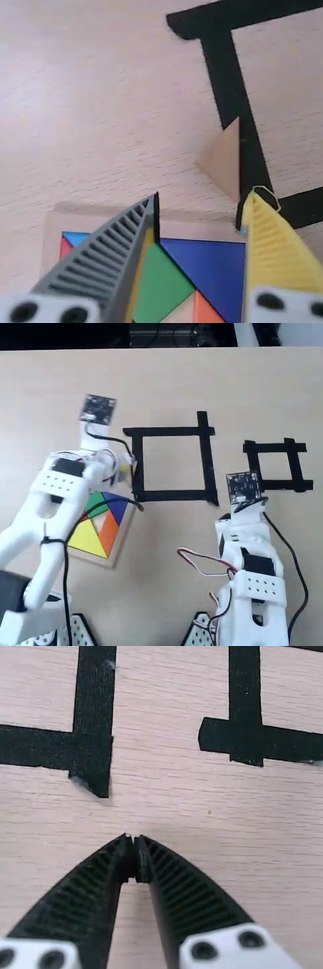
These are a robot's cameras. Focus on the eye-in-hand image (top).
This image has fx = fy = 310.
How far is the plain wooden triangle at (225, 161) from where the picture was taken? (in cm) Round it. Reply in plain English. The depth is 17 cm.
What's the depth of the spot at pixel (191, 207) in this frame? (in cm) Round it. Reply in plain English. 17 cm from the camera.
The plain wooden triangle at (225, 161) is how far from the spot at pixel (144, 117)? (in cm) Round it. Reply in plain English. I get 5 cm.
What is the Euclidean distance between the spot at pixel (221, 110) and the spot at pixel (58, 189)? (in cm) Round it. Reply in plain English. 10 cm
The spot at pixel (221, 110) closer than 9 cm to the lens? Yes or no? No.
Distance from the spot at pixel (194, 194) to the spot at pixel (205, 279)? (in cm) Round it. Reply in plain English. I'd say 5 cm.
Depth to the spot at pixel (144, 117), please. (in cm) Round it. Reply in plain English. Its depth is about 18 cm.
